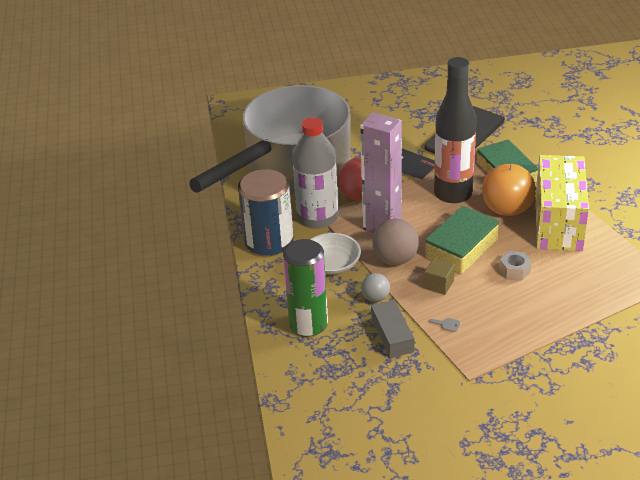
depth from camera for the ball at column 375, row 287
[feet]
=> 5.0 ft
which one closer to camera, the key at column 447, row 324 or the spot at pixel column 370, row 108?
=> The key at column 447, row 324
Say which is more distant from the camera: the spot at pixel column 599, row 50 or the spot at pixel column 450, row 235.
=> The spot at pixel column 599, row 50
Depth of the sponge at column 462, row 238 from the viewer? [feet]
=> 5.2 ft
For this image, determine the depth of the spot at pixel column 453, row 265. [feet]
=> 5.1 ft
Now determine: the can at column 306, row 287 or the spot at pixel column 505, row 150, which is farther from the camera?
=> The spot at pixel column 505, row 150
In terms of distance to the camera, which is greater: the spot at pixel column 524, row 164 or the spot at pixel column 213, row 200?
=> The spot at pixel column 213, row 200
